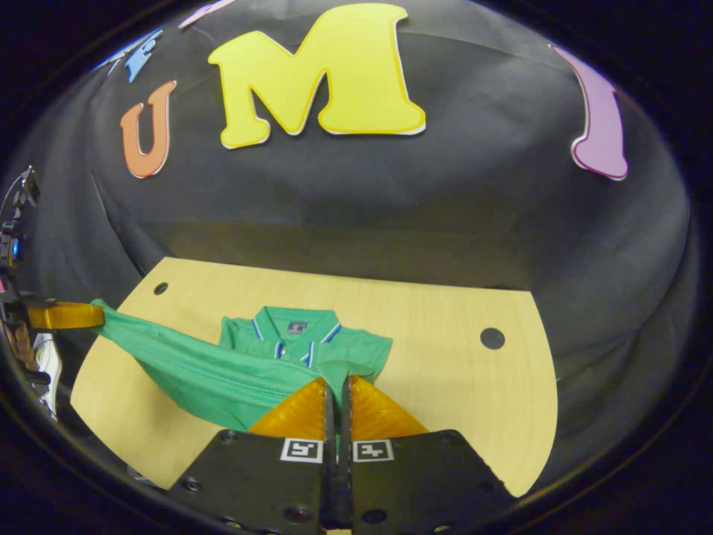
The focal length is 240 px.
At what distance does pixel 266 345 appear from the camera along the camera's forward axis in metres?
0.396

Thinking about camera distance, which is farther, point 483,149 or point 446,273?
point 446,273

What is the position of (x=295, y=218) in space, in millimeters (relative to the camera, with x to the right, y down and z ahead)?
(-109, -101, 416)

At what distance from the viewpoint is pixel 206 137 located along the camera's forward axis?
0.318 m

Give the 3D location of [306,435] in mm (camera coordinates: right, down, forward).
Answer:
(-18, 75, 71)

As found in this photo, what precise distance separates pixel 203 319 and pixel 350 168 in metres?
0.472

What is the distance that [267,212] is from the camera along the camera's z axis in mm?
416

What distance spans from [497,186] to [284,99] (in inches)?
13.78

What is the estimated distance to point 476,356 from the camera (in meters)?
0.371

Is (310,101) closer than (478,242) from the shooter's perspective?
Yes

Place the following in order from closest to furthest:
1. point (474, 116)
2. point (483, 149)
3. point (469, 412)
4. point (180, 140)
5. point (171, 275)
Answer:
point (474, 116) → point (483, 149) → point (469, 412) → point (180, 140) → point (171, 275)

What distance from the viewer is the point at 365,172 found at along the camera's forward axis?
1.072ft

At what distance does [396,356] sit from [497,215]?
31.9 cm

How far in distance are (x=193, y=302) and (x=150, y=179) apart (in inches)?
15.39

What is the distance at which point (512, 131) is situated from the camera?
21.8 centimetres

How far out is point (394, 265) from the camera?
1.585 feet

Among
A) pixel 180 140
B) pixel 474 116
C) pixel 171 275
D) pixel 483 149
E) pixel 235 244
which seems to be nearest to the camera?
pixel 474 116

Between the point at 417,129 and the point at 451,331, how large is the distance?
15.61 inches

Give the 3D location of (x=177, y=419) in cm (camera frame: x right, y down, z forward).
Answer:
(-31.2, 30.6, 24.3)

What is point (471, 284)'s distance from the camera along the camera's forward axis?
0.495m

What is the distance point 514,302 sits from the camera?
1.529ft

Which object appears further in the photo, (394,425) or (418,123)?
(418,123)

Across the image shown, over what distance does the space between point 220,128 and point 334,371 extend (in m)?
0.457
